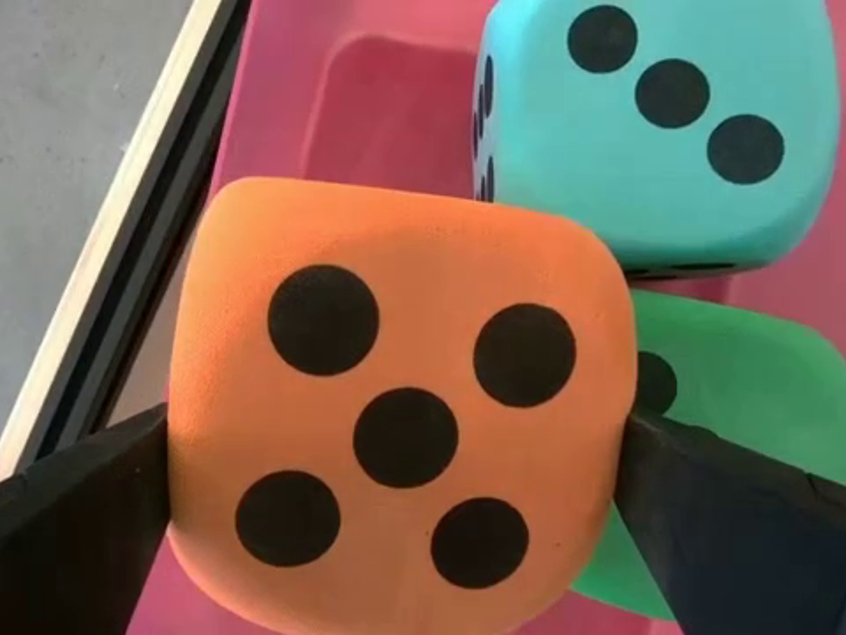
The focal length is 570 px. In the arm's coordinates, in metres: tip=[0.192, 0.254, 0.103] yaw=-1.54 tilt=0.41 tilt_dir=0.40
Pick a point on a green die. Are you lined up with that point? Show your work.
Green die: at (762, 397)
Where the gripper would land: (395, 422)
Gap right in the picture ≈ 0.076 m
Gap up in the picture ≈ 0.003 m
Picture right, in the arm's axes = (cos(yaw), sin(yaw)) = (cos(-1.54), sin(-1.54)) = (0.031, -1.000)
Picture up, in the arm's axes = (-sin(yaw), cos(yaw)) = (1.000, 0.031)
Move = gap right · picture right + gap up · picture up = 0.076 · (0.031, -1.000) + 0.003 · (1.000, 0.031) = (0.005, -0.076) m
Target = tip + move = (0.192, 0.254) + (0.005, -0.076) = (0.197, 0.178) m
Distance to move = √(0.005² + (-0.076)²) = 0.076 m
Lined up (within 0.02 m)? 0.076 ≥ 0.02, so no
